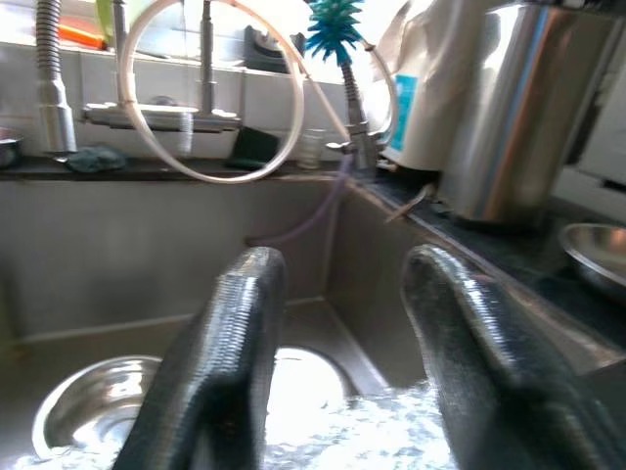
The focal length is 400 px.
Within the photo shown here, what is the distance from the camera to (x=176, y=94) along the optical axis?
0.523 m

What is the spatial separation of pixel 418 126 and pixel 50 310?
0.555 metres

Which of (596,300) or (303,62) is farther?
(303,62)

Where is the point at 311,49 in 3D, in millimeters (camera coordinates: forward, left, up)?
(393, 6, 186)

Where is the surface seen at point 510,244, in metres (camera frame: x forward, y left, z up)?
(0.449, -0.221, -0.011)

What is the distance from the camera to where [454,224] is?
0.477 m

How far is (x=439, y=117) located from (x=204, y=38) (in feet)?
1.031

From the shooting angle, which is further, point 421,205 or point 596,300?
point 421,205

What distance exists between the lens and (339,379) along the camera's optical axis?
520 mm

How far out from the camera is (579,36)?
40.1 cm

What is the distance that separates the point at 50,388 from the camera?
1.518 ft

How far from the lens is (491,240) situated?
0.450 m

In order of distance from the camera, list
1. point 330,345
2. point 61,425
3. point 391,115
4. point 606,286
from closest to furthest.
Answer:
point 606,286
point 61,425
point 391,115
point 330,345

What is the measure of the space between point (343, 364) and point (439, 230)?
0.799 ft

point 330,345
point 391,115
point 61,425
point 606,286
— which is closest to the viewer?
point 606,286

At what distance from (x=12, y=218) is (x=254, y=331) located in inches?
20.63

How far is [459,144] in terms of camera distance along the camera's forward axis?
472mm

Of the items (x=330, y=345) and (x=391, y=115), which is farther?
(x=330, y=345)

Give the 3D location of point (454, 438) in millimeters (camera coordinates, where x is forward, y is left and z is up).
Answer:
(71, -25, -37)

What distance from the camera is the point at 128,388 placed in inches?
16.89

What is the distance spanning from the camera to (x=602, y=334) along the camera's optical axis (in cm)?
30.6

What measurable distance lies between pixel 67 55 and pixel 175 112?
0.433 ft

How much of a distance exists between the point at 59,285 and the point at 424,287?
1.828ft
